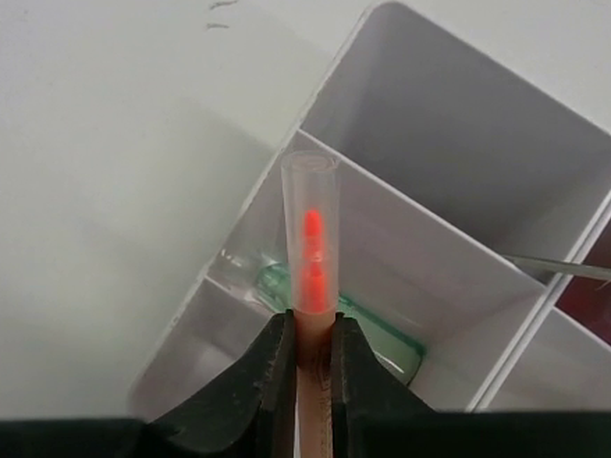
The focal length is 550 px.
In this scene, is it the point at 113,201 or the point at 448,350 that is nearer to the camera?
the point at 448,350

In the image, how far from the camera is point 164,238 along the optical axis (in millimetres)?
271

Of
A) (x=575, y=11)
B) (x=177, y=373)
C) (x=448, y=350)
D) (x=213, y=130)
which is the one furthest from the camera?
(x=575, y=11)

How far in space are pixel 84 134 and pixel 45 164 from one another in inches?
0.98

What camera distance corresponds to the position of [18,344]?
240mm

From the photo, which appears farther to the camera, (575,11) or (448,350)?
(575,11)

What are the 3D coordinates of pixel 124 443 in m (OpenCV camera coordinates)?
(-0.011, 0.014, 0.034)

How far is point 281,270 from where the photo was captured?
267 mm

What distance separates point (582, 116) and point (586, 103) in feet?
0.715

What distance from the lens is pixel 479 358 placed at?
0.178 metres

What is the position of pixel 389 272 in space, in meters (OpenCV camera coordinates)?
(0.033, 0.017, 0.214)

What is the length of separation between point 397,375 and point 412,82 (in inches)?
5.31

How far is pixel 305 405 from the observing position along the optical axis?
0.140m

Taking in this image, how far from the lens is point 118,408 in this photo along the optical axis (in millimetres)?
236

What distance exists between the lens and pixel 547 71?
360 millimetres

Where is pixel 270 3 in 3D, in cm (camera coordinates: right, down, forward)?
(-2.1, -13.7, 34.3)

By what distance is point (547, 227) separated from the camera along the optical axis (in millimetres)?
190

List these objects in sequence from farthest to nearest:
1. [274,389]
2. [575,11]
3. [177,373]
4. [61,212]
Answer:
[575,11], [61,212], [177,373], [274,389]

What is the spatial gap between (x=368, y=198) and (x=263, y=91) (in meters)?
0.159

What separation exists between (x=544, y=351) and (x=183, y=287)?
163 mm

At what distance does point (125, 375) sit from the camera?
0.794ft

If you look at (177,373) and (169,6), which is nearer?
(177,373)

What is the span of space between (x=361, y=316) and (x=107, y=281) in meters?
0.120
